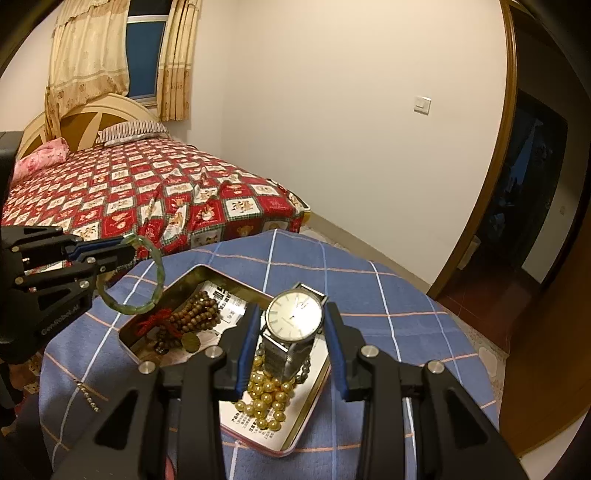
As for the blue plaid cloth at (369, 295) and the silver wristwatch at (294, 314), the farther away is the blue plaid cloth.
Out of pixel (160, 380) and pixel (147, 100), the one further from the camera is pixel (147, 100).
For pixel (409, 150) versus pixel (289, 313), closer to the camera is pixel (289, 313).
The z-distance from the camera to pixel (198, 369) is 6.6 cm.
